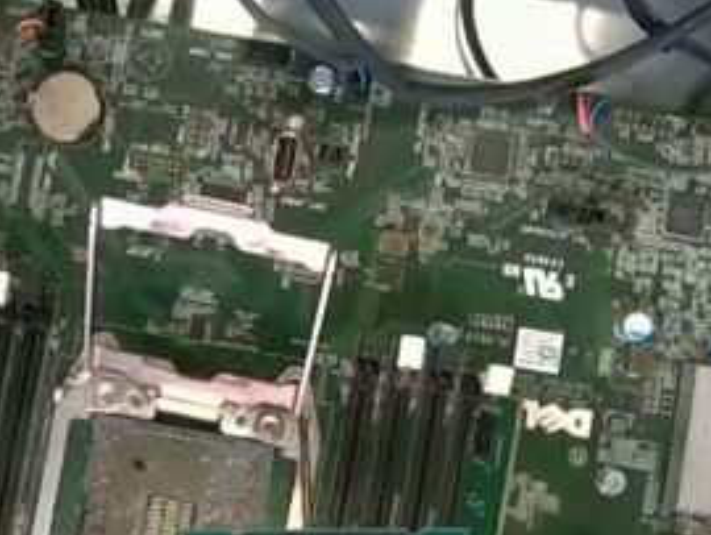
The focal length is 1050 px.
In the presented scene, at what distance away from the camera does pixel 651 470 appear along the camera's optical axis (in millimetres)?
302

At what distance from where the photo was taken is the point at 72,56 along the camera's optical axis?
0.299 metres

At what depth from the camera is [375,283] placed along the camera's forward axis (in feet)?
0.986

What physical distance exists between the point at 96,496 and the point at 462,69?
6.49 inches

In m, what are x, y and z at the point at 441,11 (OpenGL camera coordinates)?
(0.026, 0.078, -0.320)

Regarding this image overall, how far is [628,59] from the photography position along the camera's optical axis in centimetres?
29.5

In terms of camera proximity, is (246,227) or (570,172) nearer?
(246,227)

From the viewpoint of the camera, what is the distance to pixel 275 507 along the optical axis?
0.292 m

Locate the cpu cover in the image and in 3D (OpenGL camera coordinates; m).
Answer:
(209,280), at (-0.042, -0.004, -0.297)

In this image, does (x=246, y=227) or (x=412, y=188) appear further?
(x=412, y=188)

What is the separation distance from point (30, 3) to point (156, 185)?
0.217ft

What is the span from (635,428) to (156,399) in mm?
135

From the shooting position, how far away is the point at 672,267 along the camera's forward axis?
307mm

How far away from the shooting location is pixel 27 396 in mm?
289

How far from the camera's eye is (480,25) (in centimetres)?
32.1

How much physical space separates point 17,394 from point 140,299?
0.044m

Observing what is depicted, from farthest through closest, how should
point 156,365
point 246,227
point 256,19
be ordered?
point 256,19 > point 156,365 > point 246,227

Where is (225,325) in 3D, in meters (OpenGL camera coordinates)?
(-0.037, -0.016, -0.297)
